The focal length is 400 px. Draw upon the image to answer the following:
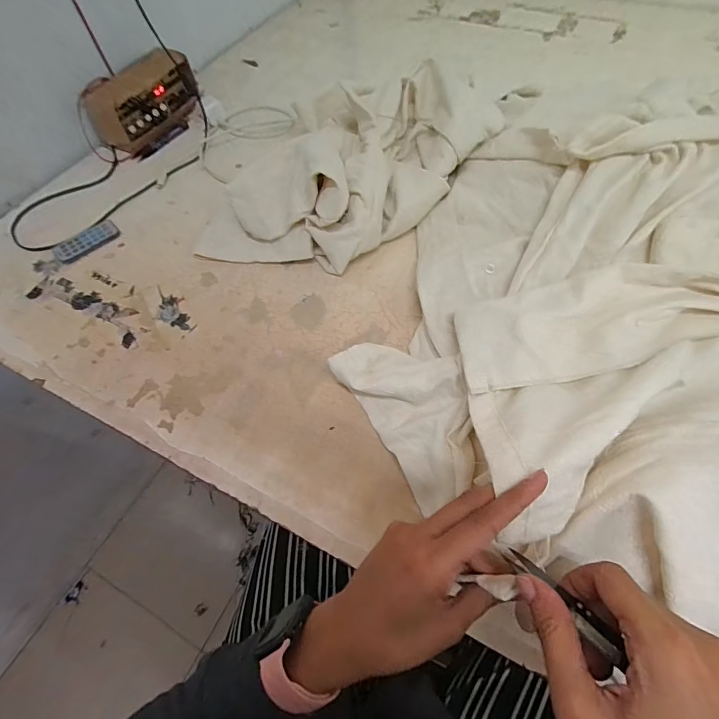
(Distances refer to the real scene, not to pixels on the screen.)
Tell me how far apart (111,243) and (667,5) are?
45.08 inches

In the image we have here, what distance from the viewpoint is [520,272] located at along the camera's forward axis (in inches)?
15.91

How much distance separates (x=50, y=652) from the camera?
0.941 metres

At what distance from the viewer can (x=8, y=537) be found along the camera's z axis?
0.837 metres

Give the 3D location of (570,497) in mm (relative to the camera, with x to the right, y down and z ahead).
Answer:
(133, 87, 252)

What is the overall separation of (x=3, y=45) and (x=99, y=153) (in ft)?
0.496

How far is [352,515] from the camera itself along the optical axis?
36.5cm

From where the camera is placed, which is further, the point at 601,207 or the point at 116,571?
the point at 116,571

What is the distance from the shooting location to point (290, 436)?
406 millimetres

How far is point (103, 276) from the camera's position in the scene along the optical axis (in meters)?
0.527

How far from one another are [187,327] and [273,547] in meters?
0.298

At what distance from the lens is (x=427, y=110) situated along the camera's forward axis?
549mm

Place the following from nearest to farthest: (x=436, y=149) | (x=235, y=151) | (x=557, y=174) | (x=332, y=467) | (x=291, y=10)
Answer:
1. (x=332, y=467)
2. (x=557, y=174)
3. (x=436, y=149)
4. (x=235, y=151)
5. (x=291, y=10)

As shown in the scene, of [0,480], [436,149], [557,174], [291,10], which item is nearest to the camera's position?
[557,174]

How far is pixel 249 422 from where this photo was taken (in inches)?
16.44

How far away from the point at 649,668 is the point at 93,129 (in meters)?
0.872

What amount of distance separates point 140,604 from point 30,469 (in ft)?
1.481

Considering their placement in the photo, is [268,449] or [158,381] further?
[158,381]

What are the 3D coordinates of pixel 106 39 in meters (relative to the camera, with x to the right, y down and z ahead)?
(-0.400, -0.506, 0.633)

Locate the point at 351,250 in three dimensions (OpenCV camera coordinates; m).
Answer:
(-0.009, -0.134, 0.490)

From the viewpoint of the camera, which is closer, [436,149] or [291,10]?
[436,149]

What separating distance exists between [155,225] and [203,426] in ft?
1.082

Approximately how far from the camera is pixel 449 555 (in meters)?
0.228
